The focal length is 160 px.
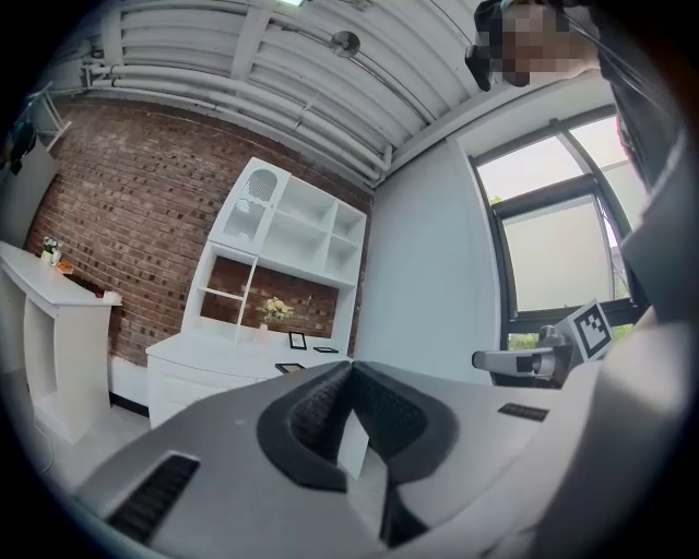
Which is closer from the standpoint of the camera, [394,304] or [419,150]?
[394,304]

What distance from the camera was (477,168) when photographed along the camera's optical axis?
1.073 m

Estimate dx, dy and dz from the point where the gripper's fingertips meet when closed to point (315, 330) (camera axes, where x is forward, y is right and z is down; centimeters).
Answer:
(117.7, -27.4, 37.0)

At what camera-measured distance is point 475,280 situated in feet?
2.616

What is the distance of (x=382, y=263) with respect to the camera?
1480mm

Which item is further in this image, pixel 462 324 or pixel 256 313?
pixel 256 313

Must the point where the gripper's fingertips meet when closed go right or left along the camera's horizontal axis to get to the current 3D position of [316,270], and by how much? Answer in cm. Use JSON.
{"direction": "left", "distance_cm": 21.1}

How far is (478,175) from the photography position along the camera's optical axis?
41.54 inches

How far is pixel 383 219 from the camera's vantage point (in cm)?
164.4

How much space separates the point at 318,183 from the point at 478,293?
1612 millimetres

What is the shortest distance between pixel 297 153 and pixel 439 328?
1.967 meters

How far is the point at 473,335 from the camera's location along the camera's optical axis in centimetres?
72.5

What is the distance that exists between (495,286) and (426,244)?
568 mm

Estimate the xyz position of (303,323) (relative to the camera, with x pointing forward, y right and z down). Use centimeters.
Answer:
(124.0, -35.1, 35.8)

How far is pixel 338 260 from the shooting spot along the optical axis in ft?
4.596

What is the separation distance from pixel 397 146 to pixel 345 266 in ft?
4.994

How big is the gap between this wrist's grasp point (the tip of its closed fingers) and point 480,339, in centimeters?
92.1

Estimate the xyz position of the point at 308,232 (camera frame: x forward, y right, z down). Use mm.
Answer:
(1140, -283, -332)

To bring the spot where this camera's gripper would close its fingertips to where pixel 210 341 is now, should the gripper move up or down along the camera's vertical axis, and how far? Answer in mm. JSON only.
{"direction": "down", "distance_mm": 252}

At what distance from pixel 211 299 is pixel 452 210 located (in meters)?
1.770

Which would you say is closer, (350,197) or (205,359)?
(205,359)

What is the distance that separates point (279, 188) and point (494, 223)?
150.2 centimetres

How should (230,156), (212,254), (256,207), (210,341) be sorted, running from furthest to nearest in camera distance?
(230,156)
(256,207)
(212,254)
(210,341)

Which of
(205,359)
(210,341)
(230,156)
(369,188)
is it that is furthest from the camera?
(369,188)

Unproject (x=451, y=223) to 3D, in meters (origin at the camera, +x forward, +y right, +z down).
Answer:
(1.007, 0.721, -0.383)

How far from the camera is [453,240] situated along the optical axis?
0.970m

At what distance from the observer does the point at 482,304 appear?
28.67 inches
